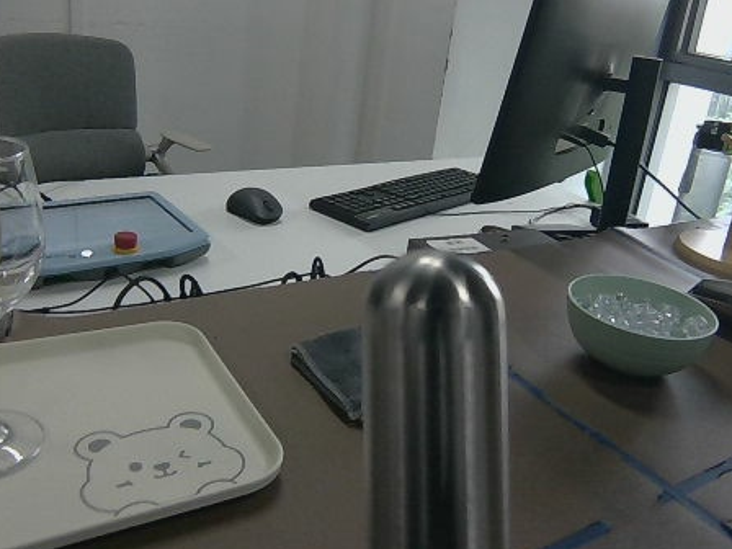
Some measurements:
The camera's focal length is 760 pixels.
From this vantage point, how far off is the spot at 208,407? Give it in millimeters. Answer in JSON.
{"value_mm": 568}
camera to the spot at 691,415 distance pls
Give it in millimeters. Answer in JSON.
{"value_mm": 641}
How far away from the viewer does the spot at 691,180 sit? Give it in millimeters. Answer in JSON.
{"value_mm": 1339}
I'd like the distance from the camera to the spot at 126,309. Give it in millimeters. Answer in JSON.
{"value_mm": 702}
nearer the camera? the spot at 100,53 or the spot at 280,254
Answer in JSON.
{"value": "spot at 280,254"}
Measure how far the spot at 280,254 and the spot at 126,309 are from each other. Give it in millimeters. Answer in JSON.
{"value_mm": 456}
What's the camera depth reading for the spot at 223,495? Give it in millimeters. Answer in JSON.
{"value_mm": 472}
